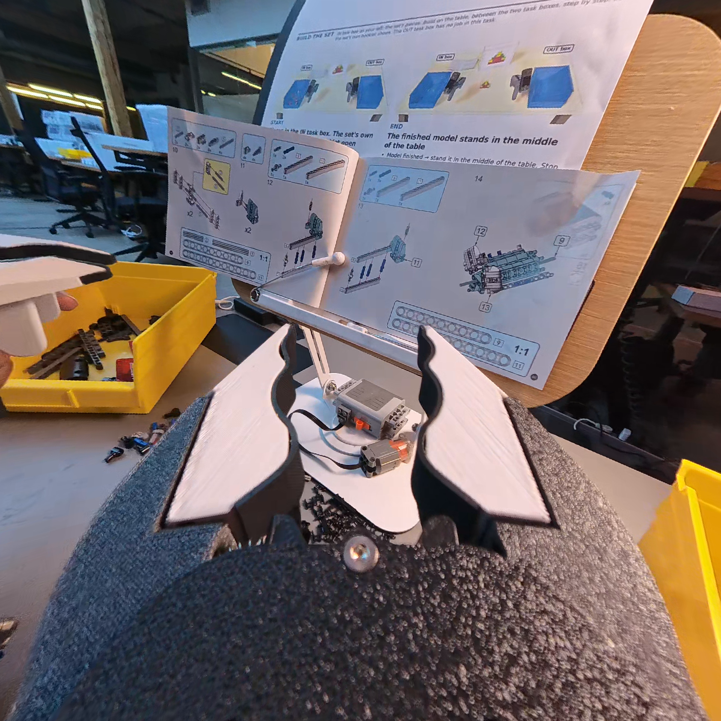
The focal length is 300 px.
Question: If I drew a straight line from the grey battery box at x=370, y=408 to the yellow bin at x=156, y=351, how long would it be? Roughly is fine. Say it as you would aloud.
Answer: ten inches

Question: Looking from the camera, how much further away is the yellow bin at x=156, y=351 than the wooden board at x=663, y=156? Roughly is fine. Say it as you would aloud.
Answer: seven inches

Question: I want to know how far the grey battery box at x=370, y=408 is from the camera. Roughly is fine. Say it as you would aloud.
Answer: fourteen inches

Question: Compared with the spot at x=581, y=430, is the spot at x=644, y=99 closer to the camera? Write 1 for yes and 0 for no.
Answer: 1

